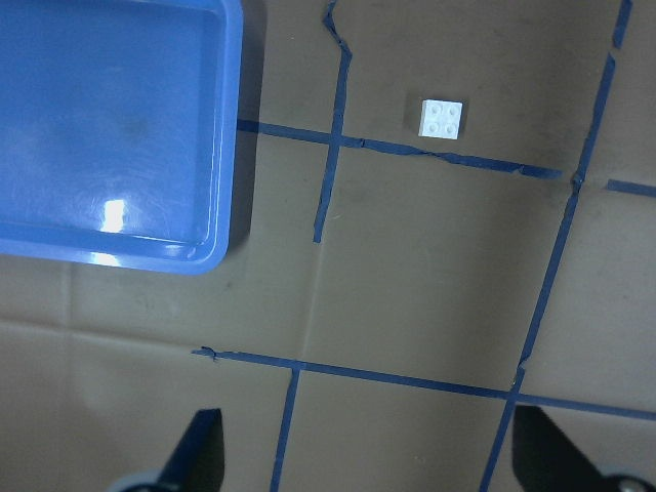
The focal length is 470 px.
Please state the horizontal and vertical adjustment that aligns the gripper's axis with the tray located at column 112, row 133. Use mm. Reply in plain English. The in-plane displacement from the gripper axis to the tray located at column 112, row 133 amounts to 218 mm left and 137 mm up.
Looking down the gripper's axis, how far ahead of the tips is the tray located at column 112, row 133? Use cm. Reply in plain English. The forward distance from the fingertips along the gripper's axis to the tray located at column 112, row 133 is 29.9 cm.
